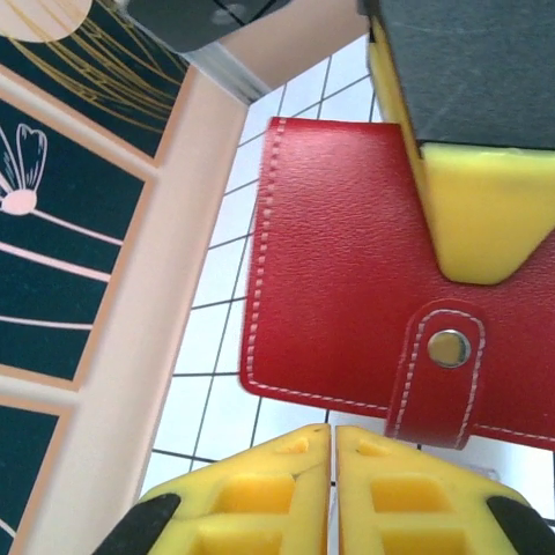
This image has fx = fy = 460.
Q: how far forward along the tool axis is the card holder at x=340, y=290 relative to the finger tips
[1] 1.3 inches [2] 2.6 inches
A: [1] 1.3 inches
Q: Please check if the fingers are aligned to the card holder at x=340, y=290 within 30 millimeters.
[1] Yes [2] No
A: [1] Yes
